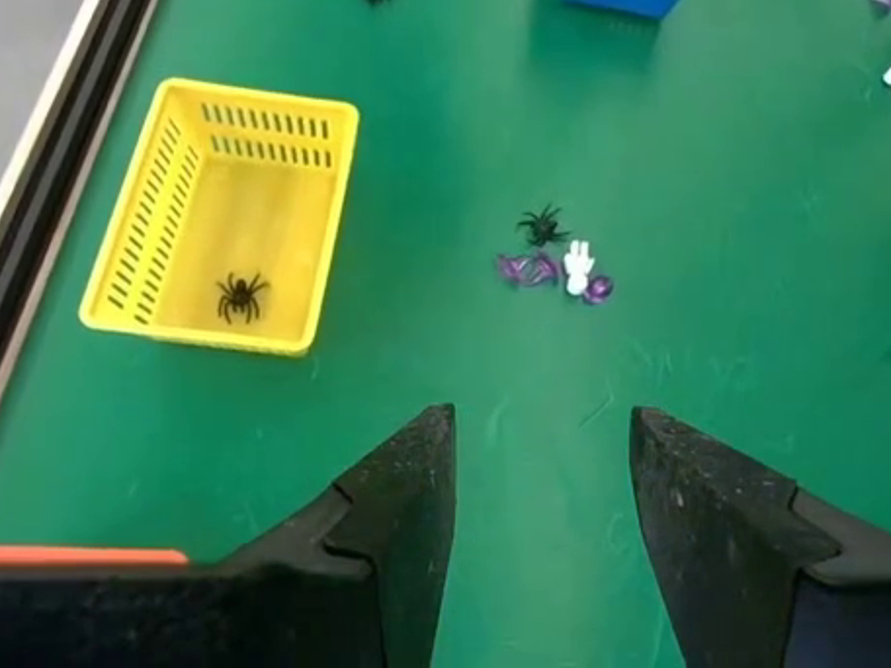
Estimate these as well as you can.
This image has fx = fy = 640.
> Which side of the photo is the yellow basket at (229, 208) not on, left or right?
right
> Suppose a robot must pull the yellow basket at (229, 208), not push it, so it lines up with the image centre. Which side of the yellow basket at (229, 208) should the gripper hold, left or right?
right
